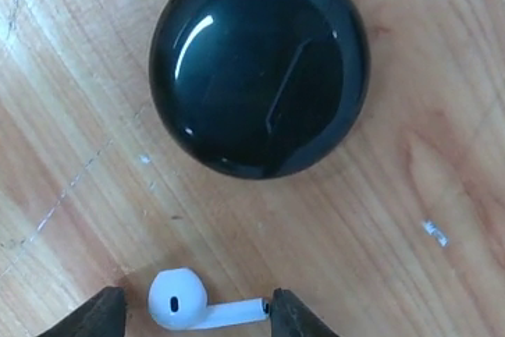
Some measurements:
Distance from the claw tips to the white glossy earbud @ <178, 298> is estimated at 5 millimetres.
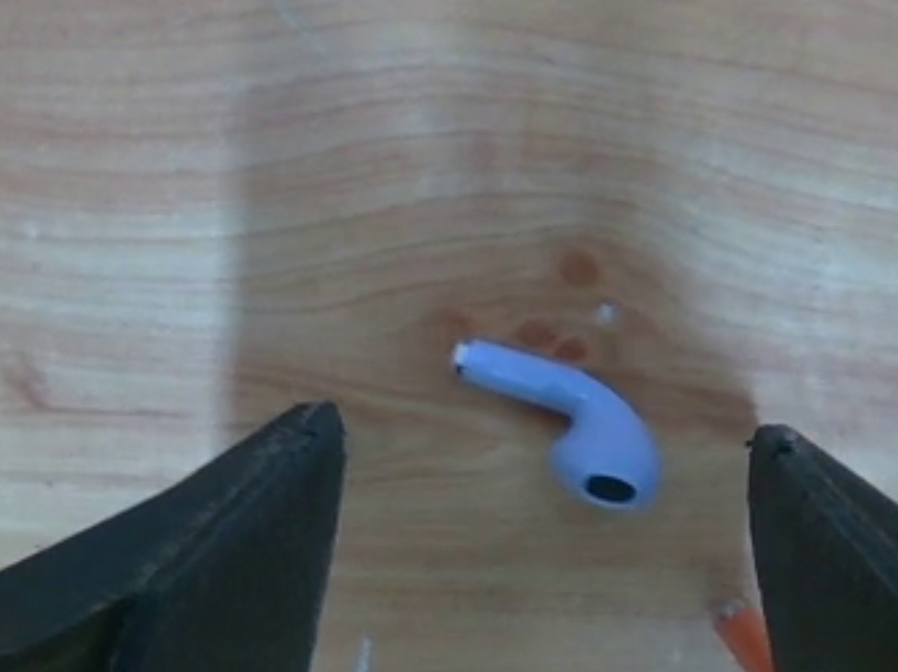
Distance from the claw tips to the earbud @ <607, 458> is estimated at 10 millimetres.
